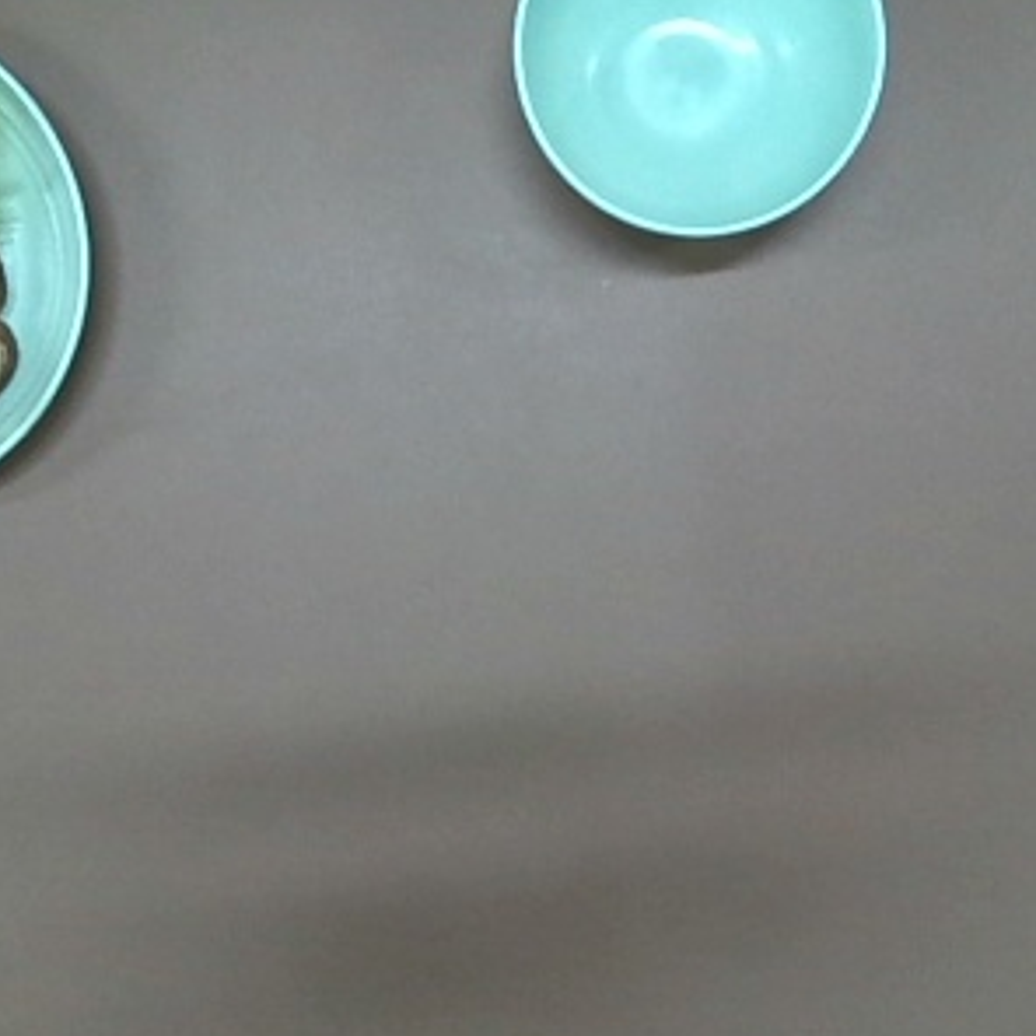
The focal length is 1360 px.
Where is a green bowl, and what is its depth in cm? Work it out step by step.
Pixel: (698, 43)
Endpoints: (512, 49), (887, 49)
Apparent span = 887 − 512 = 375 px
Real span ≈ 13.7 cm
Distance = focal length × real span / apparent span = 1360 × 13.7 / 375 = 49.7 cm
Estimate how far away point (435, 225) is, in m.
0.550
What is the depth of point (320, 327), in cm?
55.5
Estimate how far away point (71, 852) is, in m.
0.577
